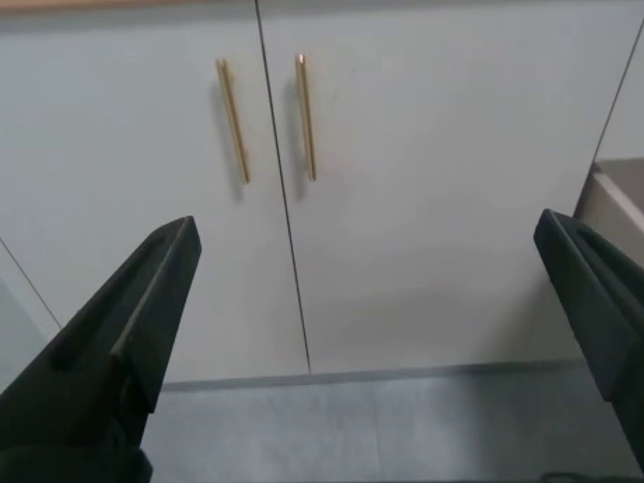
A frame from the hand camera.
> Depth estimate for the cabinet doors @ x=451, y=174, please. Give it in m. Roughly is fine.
0.59 m
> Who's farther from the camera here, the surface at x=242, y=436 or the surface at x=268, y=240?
the surface at x=242, y=436
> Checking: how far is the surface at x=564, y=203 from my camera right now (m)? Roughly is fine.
0.63 m
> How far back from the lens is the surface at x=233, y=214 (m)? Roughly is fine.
0.61 m
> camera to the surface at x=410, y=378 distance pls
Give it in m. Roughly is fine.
0.99 m
